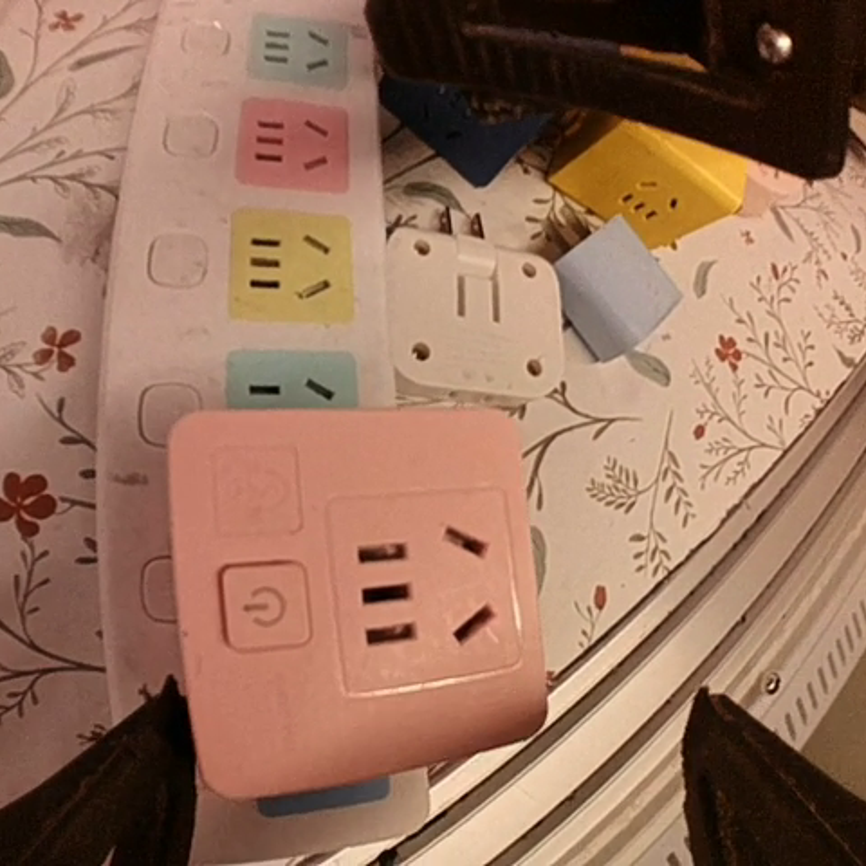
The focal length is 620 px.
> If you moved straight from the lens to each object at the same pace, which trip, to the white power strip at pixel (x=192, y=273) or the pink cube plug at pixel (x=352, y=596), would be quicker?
the pink cube plug
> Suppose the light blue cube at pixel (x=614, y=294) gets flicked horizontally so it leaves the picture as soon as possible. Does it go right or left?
right
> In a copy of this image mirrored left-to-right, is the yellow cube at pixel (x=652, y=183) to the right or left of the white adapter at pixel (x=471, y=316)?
left
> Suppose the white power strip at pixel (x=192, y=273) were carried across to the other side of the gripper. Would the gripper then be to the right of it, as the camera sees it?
no
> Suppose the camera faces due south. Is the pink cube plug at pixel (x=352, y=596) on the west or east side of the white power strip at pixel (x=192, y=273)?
west
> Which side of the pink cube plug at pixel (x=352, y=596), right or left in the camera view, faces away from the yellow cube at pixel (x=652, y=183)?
left
